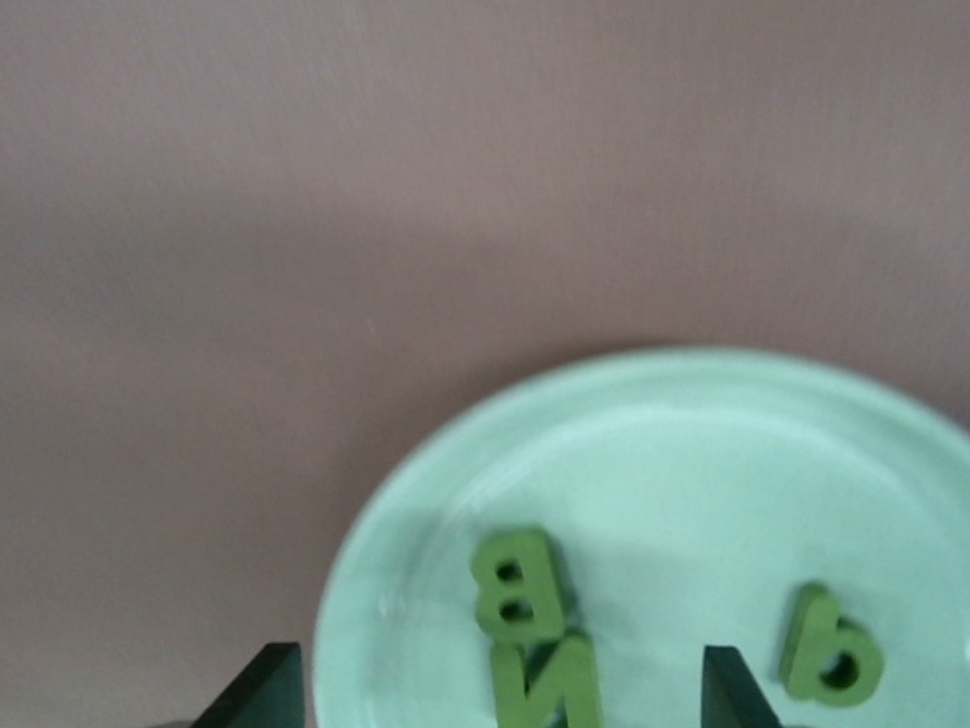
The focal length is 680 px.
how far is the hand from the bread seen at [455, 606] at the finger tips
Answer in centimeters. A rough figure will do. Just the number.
No bread in this image.

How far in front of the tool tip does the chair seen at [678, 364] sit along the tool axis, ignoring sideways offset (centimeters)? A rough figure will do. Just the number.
No chair in view.

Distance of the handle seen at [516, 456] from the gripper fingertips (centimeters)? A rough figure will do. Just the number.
Not in this picture.

